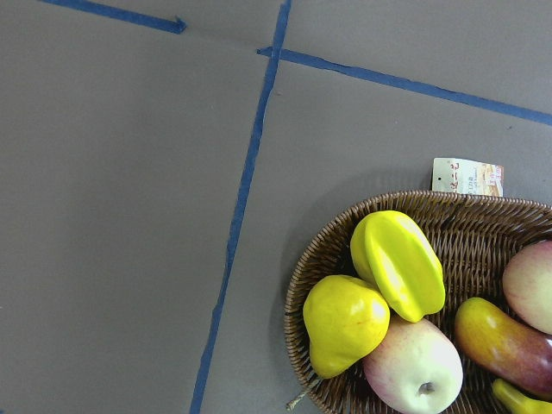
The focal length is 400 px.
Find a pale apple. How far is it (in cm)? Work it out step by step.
Location: (528, 272)
Opposite edges: (527, 246), (527, 323)
Span in pixels = 323 - 246 = 77 px
Actual span ~ 6.8 cm
Depth = focal length * actual span / span in pixels = 400 * 6.8 / 77 = 35.3 cm
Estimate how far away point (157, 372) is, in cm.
39.2
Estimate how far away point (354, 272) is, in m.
0.388
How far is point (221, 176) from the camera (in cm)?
38.5
